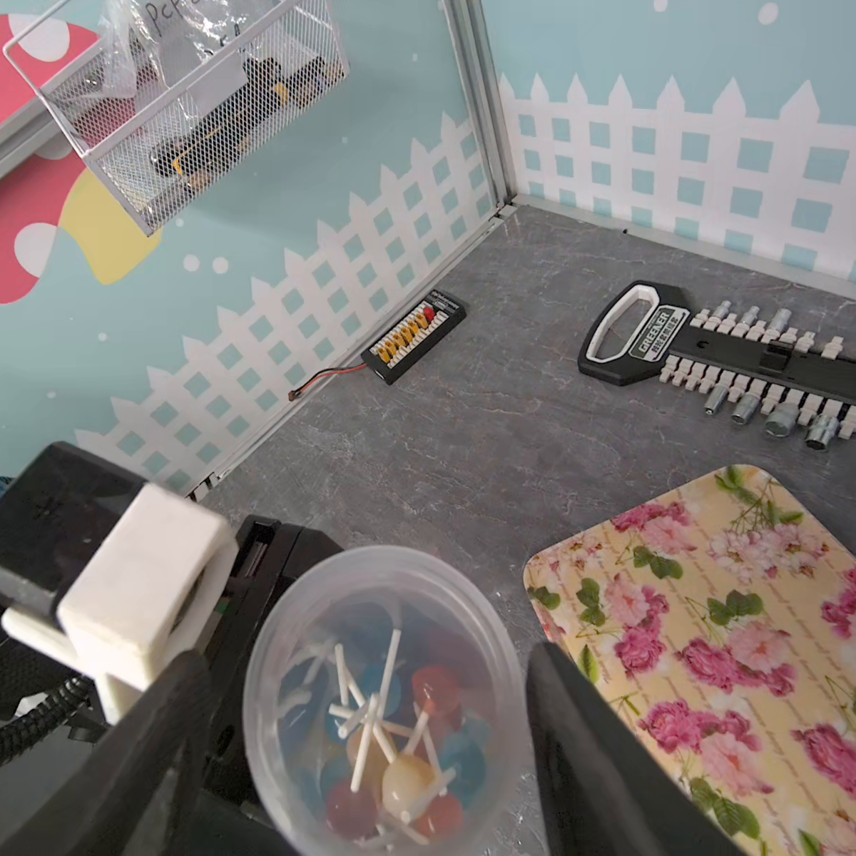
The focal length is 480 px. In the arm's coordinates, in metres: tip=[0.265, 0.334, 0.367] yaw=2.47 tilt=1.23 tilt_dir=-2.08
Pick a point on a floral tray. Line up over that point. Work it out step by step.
Floral tray: pixel (817, 723)
Spot straight below the gripper: (565, 827)
Offset right in the image ≈ 0.169 m
Offset up in the image ≈ 0.046 m
Image right, in the arm's axes = (cos(yaw), sin(yaw)) = (cos(2.47), sin(2.47)) = (-0.783, 0.622)
Image up, in the arm's axes = (-sin(yaw), cos(yaw)) = (-0.622, -0.783)
Move = offset right × image right + offset up × image up = 0.169 × (-0.783, 0.622) + 0.046 × (-0.622, -0.783) = (-0.161, 0.069) m
New position = tip + move = (0.265, 0.334) + (-0.161, 0.069) = (0.104, 0.403) m
Length of the move = √((-0.161)² + 0.069²) = 0.175 m
Lined up before the move (within 0.02 m)? 0.175 ≥ 0.02, so no
